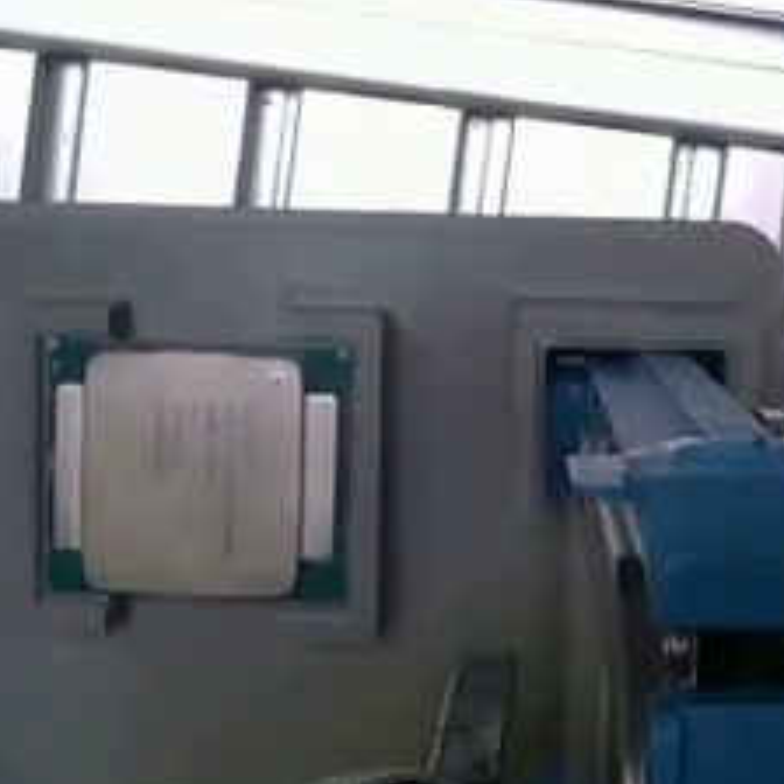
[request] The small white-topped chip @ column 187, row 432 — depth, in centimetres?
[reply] The camera is 23.9cm from the small white-topped chip @ column 187, row 432.
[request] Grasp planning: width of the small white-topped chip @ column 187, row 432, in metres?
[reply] 0.038m or so.
